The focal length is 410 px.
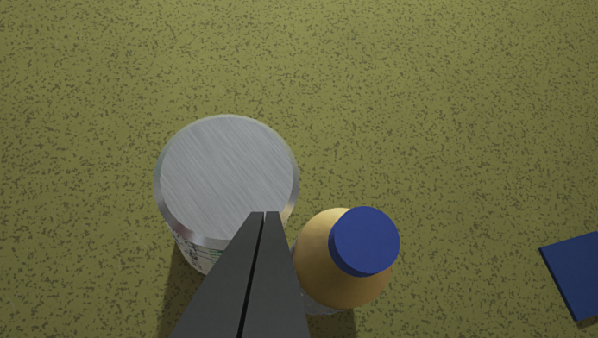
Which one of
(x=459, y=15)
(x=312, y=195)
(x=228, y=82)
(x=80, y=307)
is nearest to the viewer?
(x=80, y=307)

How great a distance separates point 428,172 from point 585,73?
0.710 feet

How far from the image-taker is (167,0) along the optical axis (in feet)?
1.241

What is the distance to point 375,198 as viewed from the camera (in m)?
0.334

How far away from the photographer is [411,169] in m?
0.349

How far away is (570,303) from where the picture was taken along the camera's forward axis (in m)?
0.321

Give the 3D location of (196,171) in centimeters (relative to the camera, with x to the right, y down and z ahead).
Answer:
(-5.1, 0.1, 20.3)

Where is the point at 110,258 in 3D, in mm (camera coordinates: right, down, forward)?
(-132, 62, 285)

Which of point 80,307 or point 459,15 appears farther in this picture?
point 459,15

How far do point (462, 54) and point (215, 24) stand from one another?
0.240 m

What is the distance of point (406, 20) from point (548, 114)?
16.2 centimetres

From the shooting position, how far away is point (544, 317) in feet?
1.042

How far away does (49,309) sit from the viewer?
0.267m

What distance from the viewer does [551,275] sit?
13.02 inches

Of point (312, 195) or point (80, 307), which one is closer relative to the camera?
point (80, 307)

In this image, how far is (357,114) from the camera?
362 millimetres
